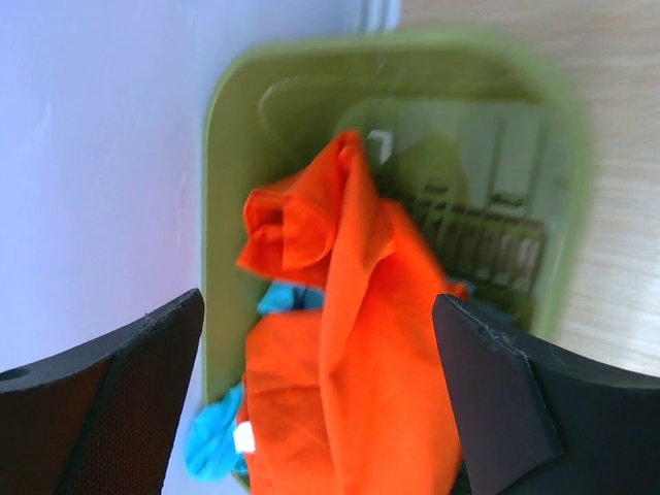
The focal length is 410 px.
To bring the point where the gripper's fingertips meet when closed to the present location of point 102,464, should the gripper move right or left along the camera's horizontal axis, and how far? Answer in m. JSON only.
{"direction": "left", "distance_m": 0.042}

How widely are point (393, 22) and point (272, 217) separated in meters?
0.211

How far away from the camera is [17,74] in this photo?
21.9 cm

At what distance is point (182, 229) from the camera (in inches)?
13.20

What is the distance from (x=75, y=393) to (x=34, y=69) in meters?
0.233

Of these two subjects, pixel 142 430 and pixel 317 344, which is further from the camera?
pixel 317 344

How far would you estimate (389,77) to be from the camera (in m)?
0.313

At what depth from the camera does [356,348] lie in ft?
1.016

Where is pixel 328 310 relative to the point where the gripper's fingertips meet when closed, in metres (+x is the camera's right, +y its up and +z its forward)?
(0.001, -0.028, 0.155)

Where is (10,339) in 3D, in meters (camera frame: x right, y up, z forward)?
(-0.200, -0.056, 0.250)

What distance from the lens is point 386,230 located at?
32.2 cm

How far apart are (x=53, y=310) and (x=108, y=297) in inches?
1.47

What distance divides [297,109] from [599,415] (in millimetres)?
338

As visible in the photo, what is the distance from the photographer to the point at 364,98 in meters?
0.370

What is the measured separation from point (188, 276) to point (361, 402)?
7.12 inches

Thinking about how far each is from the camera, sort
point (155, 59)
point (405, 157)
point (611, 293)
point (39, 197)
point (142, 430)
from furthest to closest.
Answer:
point (405, 157), point (611, 293), point (155, 59), point (39, 197), point (142, 430)

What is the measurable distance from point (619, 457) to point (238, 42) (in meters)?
0.360

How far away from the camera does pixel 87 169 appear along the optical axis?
0.262 m

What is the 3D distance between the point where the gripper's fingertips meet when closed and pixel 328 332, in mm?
159

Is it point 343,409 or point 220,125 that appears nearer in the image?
point 343,409

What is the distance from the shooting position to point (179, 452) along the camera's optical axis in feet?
1.290

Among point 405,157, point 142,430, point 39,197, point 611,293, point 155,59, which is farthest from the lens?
point 405,157

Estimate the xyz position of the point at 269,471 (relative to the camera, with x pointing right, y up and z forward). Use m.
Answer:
(-0.050, -0.182, 0.330)

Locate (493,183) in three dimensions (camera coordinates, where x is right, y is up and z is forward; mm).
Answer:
(133, 55, 330)

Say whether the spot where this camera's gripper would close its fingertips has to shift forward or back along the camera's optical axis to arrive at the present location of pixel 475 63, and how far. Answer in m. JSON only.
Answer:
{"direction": "forward", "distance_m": 0.062}

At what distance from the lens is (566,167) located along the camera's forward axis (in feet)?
0.983

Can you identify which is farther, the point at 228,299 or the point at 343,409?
the point at 228,299
